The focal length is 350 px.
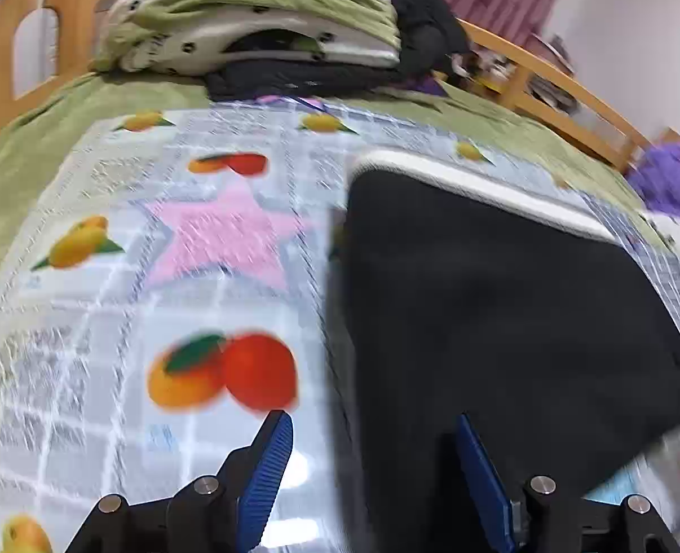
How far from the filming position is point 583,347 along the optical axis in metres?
0.183

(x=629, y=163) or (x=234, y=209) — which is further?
(x=629, y=163)

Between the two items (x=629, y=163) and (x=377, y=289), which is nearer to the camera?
(x=377, y=289)

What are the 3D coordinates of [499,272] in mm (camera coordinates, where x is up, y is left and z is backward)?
(5, -106, -215)

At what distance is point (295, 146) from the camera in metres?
0.392

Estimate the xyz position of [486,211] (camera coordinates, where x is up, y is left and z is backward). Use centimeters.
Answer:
(5.6, -11.6, -26.0)

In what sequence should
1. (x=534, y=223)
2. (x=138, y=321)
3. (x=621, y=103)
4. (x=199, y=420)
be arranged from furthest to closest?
(x=621, y=103) > (x=534, y=223) > (x=138, y=321) > (x=199, y=420)

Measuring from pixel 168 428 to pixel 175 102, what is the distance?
0.506 metres

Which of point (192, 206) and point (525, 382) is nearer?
point (525, 382)

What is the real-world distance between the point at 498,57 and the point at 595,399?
7.044 ft

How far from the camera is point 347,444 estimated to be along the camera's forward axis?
16.4cm

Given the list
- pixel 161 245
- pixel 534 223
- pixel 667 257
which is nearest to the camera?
pixel 161 245

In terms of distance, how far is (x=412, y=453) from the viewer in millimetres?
125

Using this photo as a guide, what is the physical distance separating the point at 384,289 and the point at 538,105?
1261 millimetres

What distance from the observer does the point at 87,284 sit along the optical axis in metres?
0.197

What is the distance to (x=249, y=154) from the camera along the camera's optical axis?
0.359m

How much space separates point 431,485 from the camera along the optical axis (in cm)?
11.5

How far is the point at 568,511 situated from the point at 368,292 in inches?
5.87

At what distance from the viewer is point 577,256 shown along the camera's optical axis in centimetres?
25.3

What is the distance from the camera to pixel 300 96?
0.555 meters

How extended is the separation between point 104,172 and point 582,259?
1.541ft

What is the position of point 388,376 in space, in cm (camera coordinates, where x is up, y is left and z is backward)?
(-4.5, -2.2, -15.2)

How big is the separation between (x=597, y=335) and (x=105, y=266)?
0.355 m
